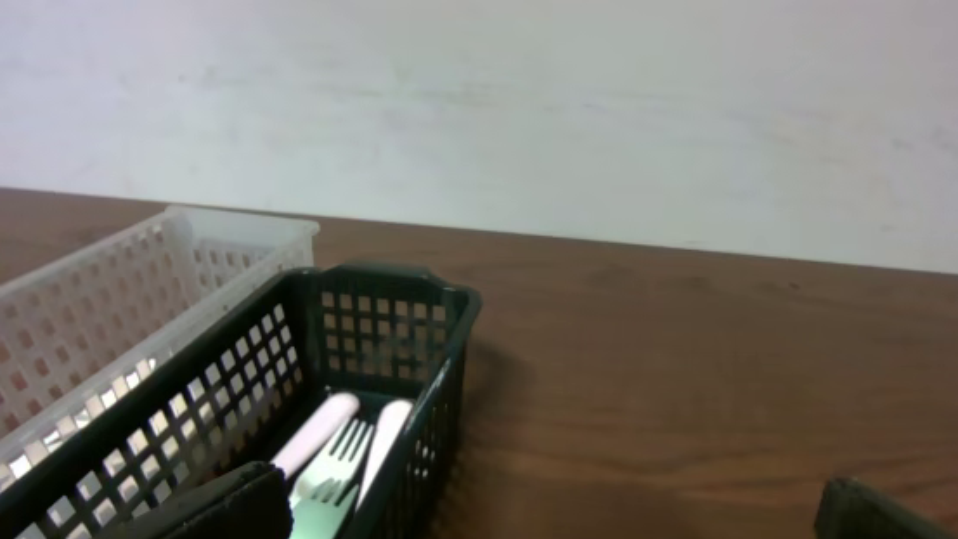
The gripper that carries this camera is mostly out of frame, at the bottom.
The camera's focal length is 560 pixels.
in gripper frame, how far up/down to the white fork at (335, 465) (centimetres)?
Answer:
down: 13.9cm
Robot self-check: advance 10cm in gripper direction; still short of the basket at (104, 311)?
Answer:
yes
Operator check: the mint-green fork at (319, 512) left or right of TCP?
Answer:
left
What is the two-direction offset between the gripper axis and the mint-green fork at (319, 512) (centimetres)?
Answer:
left: 11.5cm, down: 13.7cm
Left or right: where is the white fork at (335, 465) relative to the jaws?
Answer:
left
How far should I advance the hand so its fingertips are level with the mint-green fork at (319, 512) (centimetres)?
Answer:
13.9cm
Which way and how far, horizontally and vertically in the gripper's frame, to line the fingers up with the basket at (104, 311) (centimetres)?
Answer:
left: 28.4cm, down: 7.7cm
